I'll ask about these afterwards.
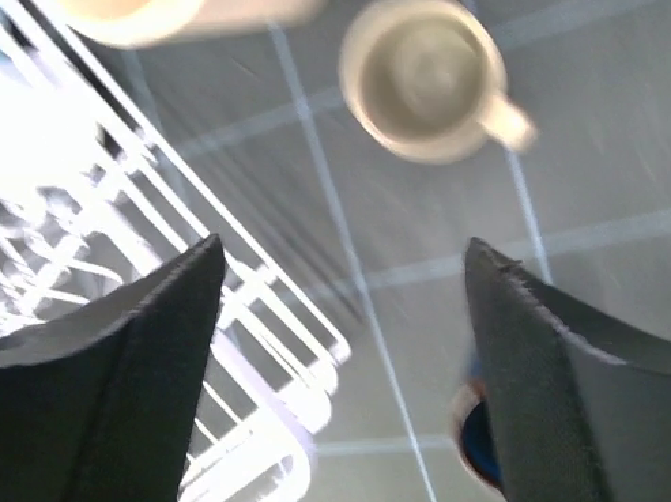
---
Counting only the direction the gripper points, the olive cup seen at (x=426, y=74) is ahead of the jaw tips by 13.6 cm.
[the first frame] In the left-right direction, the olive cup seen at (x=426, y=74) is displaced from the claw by 4.0 cm right.
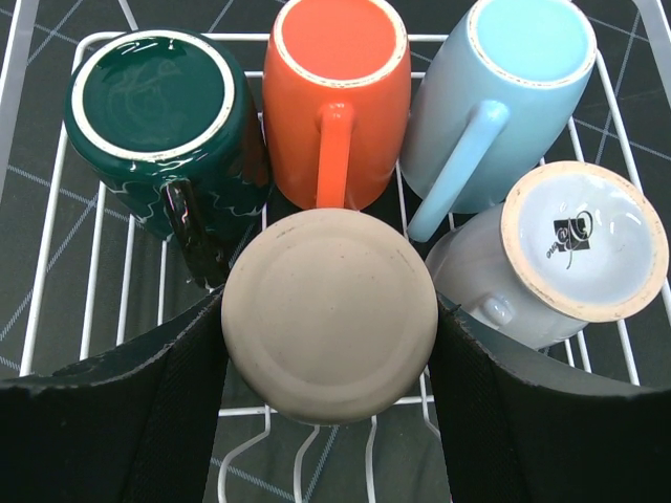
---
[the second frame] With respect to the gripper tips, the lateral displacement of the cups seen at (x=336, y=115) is 0.2 cm right.
